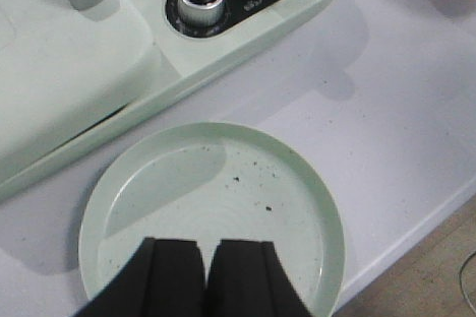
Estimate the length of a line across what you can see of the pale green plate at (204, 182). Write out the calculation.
Physical size ≈ 18.2 cm
Edge pixels: (88, 202), (342, 232)
Size in the image = sqrt((342 - 88)^2 + (232 - 202)^2) = 256 px
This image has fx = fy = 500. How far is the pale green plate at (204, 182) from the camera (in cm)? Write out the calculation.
Depth = focal length * physical size / size in the image = 500 * 18.2 / 256 = 35.5 cm
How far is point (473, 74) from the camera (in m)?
0.434
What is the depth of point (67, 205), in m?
0.369
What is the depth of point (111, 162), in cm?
38.3
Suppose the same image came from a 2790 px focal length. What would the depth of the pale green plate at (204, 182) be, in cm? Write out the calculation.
Depth = focal length * physical size / size in the image = 2790 * 18.2 / 256 = 198.4 cm
